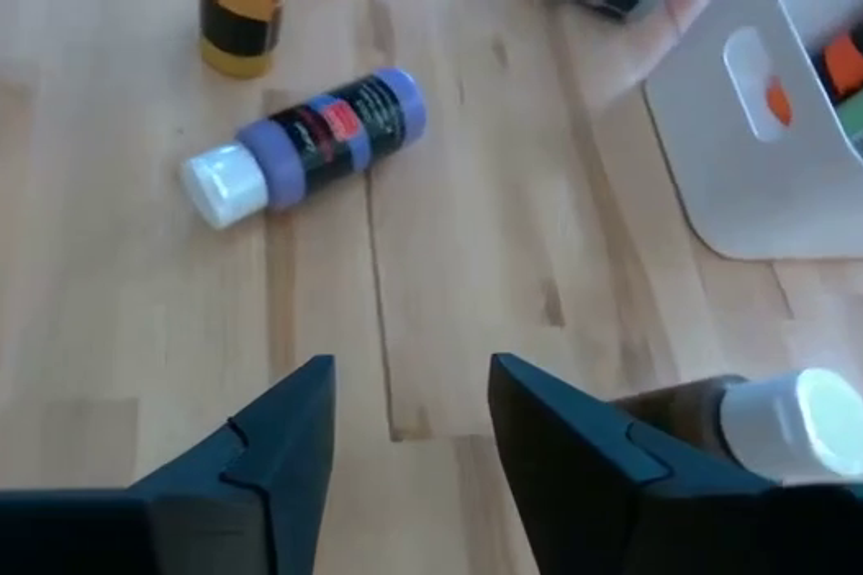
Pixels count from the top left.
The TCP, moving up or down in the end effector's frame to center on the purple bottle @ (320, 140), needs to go 38 mm up.
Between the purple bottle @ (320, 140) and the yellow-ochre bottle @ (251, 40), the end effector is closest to the purple bottle.
